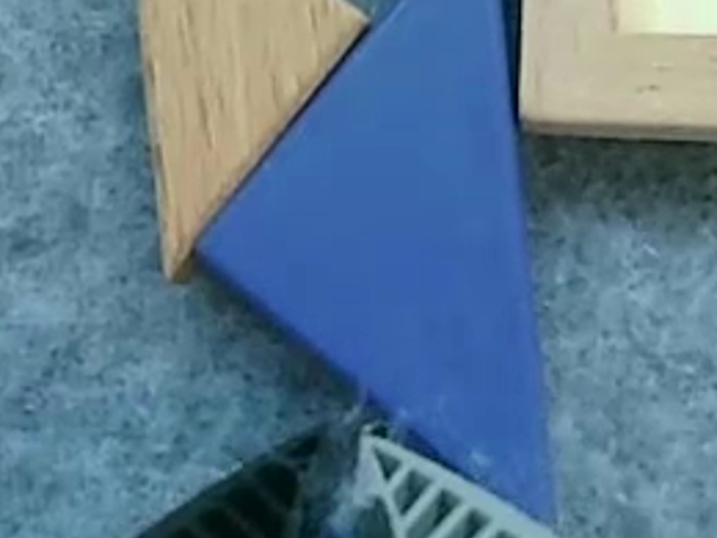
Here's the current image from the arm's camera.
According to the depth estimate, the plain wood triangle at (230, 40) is 131mm from the camera.
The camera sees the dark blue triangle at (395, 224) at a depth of 127mm.
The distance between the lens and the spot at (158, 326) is 138mm.
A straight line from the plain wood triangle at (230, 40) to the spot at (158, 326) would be 32mm long.
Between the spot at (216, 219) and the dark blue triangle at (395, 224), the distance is 19mm.
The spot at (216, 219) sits 129mm from the camera.
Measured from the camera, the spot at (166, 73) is 131mm away.
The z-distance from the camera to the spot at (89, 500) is 138mm.
